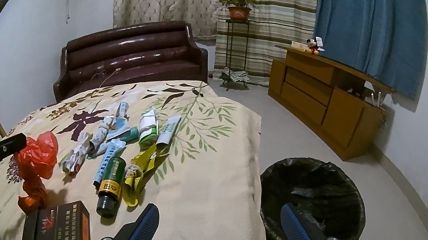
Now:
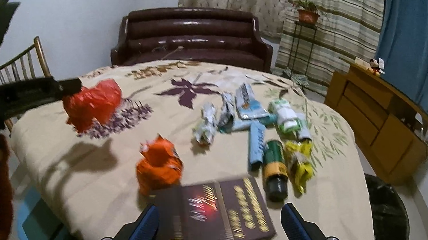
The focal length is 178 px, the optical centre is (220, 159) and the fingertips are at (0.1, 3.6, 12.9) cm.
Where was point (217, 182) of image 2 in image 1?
[58, 207]
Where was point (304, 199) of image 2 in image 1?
[135, 211]
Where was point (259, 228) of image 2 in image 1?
out of view
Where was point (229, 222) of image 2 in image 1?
[56, 236]
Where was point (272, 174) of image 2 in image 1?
[99, 193]
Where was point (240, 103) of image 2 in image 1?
[111, 125]
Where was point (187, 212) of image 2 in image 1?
[39, 228]
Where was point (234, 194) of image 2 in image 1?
[64, 215]
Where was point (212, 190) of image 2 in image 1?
[54, 212]
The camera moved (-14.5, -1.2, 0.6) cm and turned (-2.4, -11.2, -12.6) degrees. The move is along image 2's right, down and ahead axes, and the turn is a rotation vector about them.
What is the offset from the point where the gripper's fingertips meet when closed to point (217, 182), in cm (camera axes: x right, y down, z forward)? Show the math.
Match in image 1: (58, 207)
Lens distortion: too large to triangulate
Depth by eye ≈ 14.6 cm
Right of the camera = (x - centre x) × depth / focal length = (217 - 220) × 14.6 / 178 = -0.2 cm
Down from the camera = (y - centre y) × depth / focal length = (182 - 159) × 14.6 / 178 = 1.9 cm
From the fingertips = (right, down, depth) - fingertips = (-0.2, 1.9, 14.6) - (0.1, 3.6, 12.9) = (-0.3, -1.7, 1.7) cm
Between the fingers? no
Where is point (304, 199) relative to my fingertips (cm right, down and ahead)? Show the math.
Match in image 1: (135, 211)
Lens distortion: too large to triangulate
Depth by eye ≈ 16.5 cm
Right of the camera ≈ 8.6 cm
Down from the camera ≈ 4.1 cm
From the fingertips = (right, down, depth) - fingertips = (8.6, 4.1, 16.5) - (0.1, 3.6, 12.9) = (8.5, 0.5, 3.6) cm
Between the fingers? no
